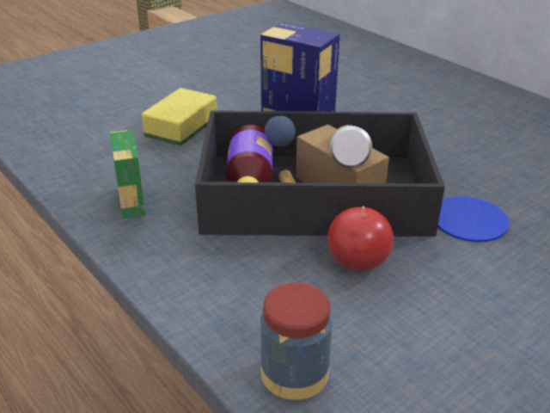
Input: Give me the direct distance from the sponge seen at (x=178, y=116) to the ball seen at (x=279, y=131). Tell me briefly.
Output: My estimate is 19.8 cm.
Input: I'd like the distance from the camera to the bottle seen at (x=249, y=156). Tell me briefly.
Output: It's 85.4 cm away.
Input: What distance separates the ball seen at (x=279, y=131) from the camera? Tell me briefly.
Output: Looks like 88.7 cm.
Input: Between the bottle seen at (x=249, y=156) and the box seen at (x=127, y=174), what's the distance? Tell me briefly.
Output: About 15.8 cm.
